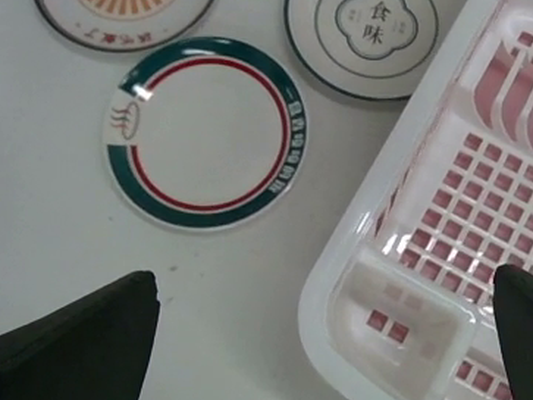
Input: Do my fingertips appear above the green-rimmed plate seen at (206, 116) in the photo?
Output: No.
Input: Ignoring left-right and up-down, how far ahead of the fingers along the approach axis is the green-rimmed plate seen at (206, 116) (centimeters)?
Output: Close to 31 centimeters.
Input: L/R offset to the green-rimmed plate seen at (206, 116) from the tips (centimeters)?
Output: That's 12 centimeters left.
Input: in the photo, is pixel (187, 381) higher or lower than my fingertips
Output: In the photo, pixel (187, 381) appears lower than the fingertips.
